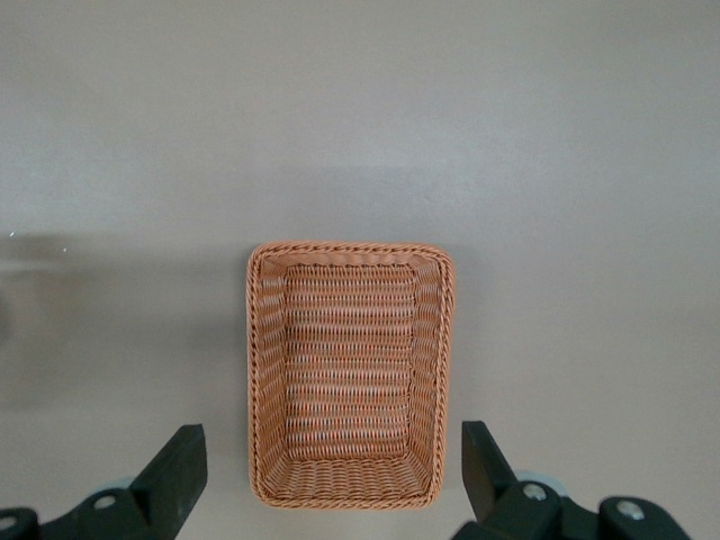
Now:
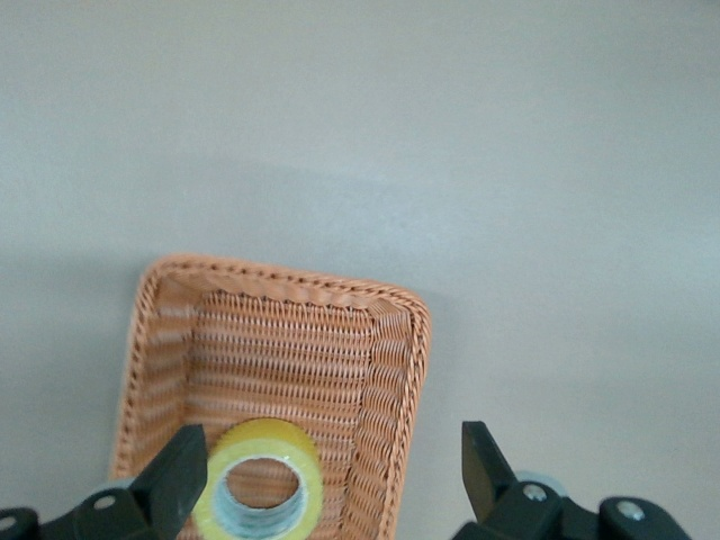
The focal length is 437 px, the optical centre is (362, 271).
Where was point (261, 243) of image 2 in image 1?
[323, 226]
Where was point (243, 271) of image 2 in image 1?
[314, 248]
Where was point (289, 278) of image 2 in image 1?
[347, 248]
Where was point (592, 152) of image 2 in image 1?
[577, 113]
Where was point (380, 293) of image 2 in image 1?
[413, 250]
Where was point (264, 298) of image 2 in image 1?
[331, 265]
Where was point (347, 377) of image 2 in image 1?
[399, 316]
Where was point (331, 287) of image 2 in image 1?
[377, 251]
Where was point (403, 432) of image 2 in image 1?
[443, 349]
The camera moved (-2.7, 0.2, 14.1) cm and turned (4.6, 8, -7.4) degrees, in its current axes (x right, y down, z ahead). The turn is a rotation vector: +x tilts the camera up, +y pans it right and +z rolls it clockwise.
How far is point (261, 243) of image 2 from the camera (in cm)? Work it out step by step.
In image 1: (323, 226)
Lens distortion: small
With the camera's turn undone = (323, 226) rotated by (-4.6, -8, 7.4) degrees = (265, 252)
Parallax in y = 252 - 243 = 9 px, too small to triangulate
Depth by eye ≈ 40.8 cm
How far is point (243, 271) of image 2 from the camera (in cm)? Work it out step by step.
In image 1: (314, 248)
Lens distortion: small
With the camera's turn undone = (314, 248) rotated by (-4.6, -8, 7.4) degrees = (252, 273)
Parallax in x = 252 - 243 = 9 px, too small to triangulate
Depth by eye ≈ 36.9 cm
